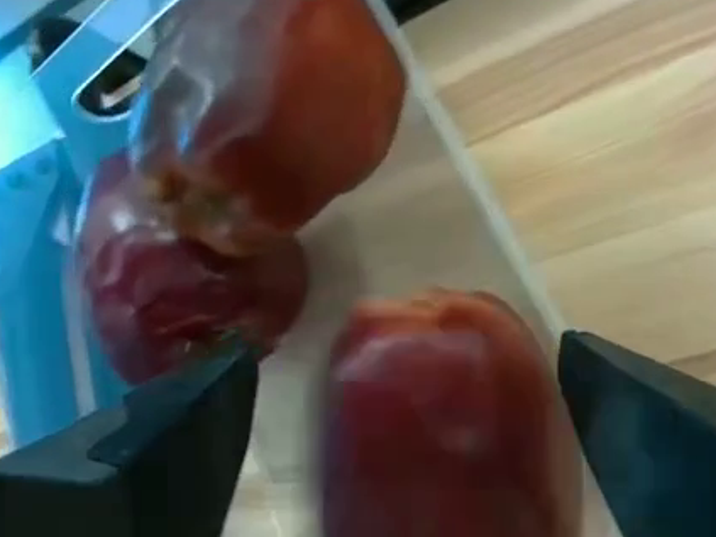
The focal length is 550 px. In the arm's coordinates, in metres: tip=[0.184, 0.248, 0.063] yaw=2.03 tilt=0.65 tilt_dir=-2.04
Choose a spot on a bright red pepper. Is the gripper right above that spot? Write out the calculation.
Bright red pepper: at (175, 295)
Going straight down, the gripper lands at: (489, 349)
Error right in the image: about -0.076 m
Error up in the image: about 0.015 m
Image right, in the arm's axes = (cos(yaw), sin(yaw)) = (cos(2.03), sin(2.03)) = (-0.443, 0.896)
Image up, in the arm's axes = (-sin(yaw), cos(yaw)) = (-0.896, -0.443)
Move = error right * image right + error up * image up = -0.076 * (-0.443, 0.896) + 0.015 * (-0.896, -0.443) = (0.020, -0.075) m
Goal = tip + move = (0.184, 0.248) + (0.020, -0.075) = (0.204, 0.173) m
Length of the move = sqrt(0.020^2 + (-0.075)^2) = 0.078 m
Lined up (within 0.02 m)? 0.078 >= 0.02, so no
